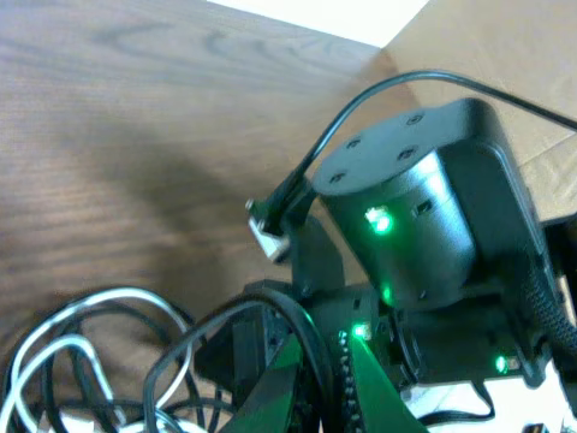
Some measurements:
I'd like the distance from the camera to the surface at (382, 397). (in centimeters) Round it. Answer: 6
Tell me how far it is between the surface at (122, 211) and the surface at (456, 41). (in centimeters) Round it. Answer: 79
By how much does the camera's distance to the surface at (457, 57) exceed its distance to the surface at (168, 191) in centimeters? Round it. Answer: 45
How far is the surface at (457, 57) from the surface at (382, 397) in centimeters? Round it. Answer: 91
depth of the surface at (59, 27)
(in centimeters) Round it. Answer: 38
